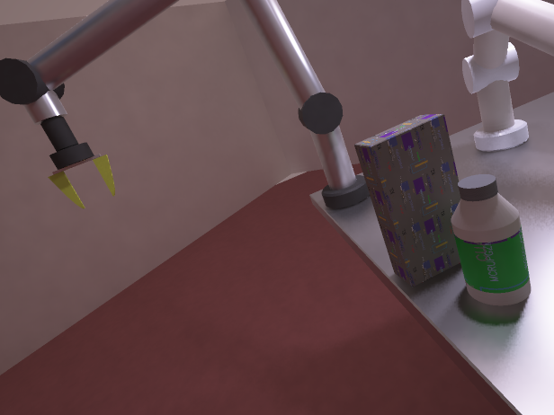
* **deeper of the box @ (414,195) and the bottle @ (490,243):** the box
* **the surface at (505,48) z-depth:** 55.9 centimetres
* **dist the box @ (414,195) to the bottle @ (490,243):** 8.7 centimetres
